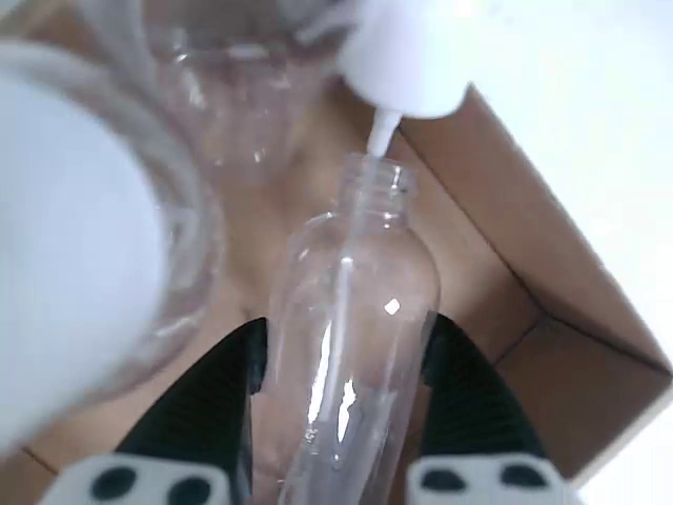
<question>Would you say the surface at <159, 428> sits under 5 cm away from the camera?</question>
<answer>No</answer>
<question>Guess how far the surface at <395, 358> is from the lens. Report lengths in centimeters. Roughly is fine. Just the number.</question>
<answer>13</answer>
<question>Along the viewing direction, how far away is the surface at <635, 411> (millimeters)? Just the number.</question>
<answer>123</answer>
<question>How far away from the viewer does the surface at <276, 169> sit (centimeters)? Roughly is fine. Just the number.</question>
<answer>16</answer>
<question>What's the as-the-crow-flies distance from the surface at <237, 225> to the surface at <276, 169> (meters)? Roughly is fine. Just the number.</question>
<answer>0.02</answer>
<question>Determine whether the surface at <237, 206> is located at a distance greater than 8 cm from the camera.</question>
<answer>Yes</answer>
